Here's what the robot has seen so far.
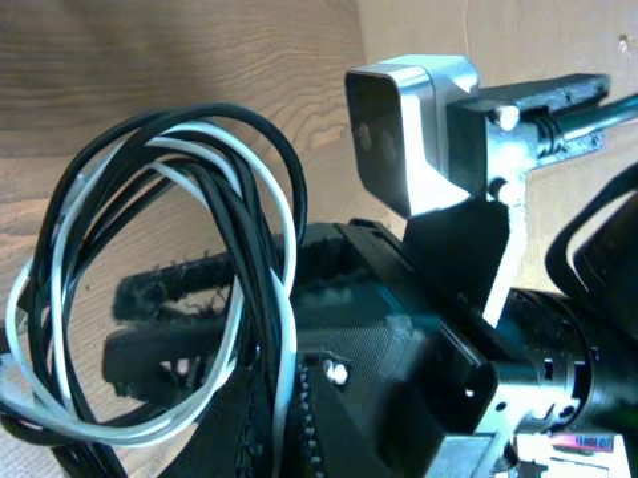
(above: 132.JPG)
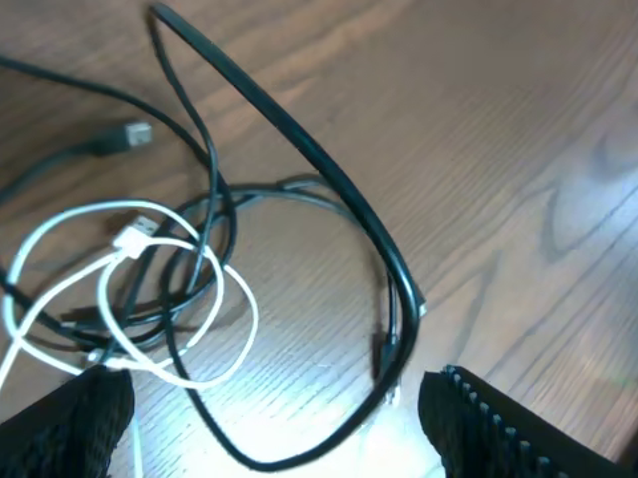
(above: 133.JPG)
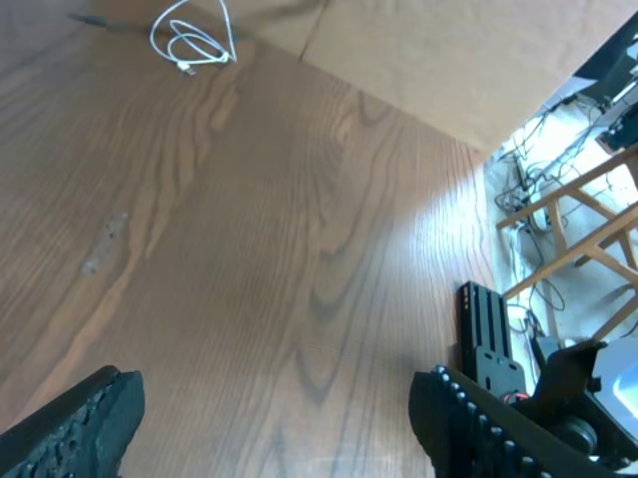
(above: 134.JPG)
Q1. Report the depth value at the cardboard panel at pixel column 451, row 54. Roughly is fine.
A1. 730 millimeters.

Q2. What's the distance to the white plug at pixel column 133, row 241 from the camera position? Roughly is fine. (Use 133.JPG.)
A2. 222 millimeters.

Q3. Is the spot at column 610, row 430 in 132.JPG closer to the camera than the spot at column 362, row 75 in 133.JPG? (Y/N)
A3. Y.

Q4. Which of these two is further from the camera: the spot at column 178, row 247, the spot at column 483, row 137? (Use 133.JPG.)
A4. The spot at column 483, row 137.

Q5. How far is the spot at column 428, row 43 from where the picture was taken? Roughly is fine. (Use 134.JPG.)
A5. 723 millimeters.

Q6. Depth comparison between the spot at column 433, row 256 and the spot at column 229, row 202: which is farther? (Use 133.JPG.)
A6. The spot at column 433, row 256.

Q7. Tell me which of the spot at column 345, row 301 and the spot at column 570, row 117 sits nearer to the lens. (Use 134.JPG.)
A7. The spot at column 345, row 301.

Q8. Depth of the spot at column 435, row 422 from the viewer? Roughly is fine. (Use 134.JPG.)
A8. 96 millimeters.

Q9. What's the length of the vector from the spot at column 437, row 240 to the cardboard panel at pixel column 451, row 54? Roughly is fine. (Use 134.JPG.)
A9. 321 millimeters.

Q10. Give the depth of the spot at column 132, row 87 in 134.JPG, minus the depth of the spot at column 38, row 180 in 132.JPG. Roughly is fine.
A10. 320 millimeters.

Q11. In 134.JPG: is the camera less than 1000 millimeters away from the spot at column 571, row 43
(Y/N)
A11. Y.

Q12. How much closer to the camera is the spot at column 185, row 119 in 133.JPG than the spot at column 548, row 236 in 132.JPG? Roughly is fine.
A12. 493 millimeters.

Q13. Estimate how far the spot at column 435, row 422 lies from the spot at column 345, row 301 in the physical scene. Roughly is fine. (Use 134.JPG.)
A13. 421 millimeters.

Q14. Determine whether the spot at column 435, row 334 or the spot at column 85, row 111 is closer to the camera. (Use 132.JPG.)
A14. The spot at column 435, row 334.

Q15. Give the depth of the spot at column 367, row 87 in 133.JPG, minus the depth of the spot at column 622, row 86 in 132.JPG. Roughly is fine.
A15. -342 millimeters.

